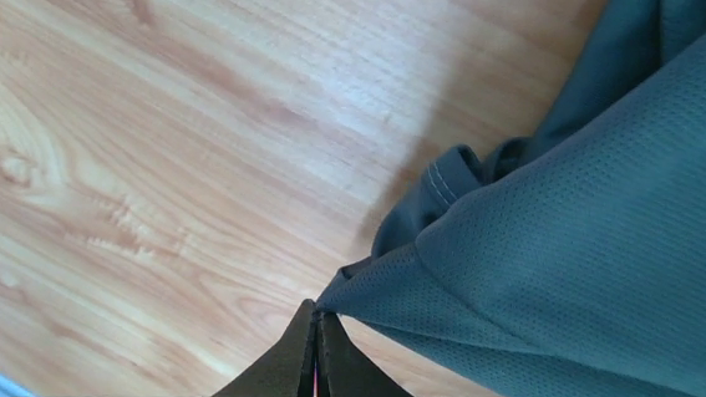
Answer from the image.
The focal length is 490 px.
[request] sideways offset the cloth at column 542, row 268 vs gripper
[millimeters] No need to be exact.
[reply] right 60 millimeters
